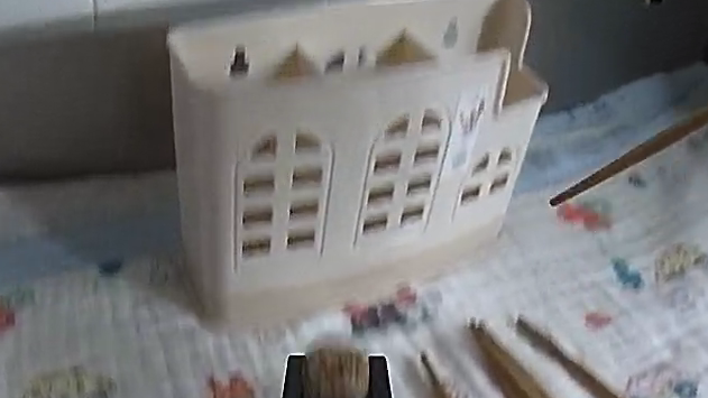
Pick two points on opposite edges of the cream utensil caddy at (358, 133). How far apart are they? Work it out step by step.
Real size ≈ 15.9 cm
Opposite edges: (336, 2), (386, 295)
Apparent size = √((386 - 336)² + (295 - 2)²) = 297 px
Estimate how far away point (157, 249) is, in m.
0.389
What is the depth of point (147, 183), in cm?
41.6
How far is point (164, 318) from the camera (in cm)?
35.1
